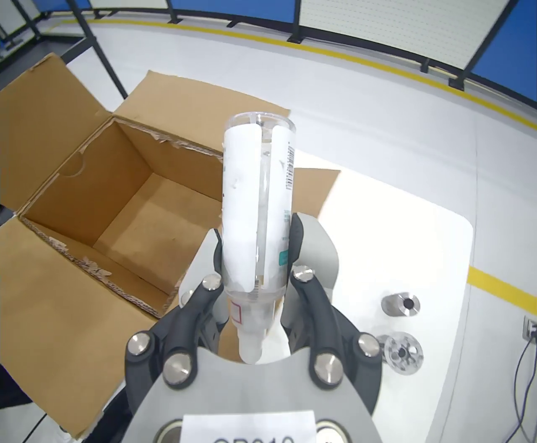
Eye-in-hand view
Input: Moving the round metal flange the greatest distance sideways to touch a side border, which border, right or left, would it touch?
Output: left
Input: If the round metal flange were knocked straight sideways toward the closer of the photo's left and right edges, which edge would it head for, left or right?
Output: right
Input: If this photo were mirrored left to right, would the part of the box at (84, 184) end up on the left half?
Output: no
